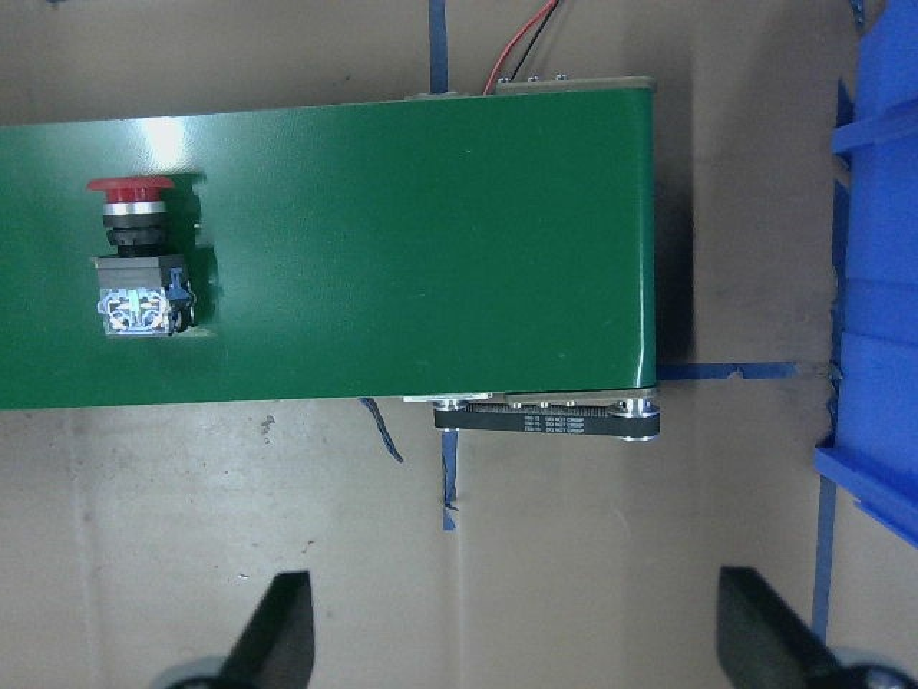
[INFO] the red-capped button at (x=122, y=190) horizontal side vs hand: Left.
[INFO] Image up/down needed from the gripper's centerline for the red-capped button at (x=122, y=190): Up.
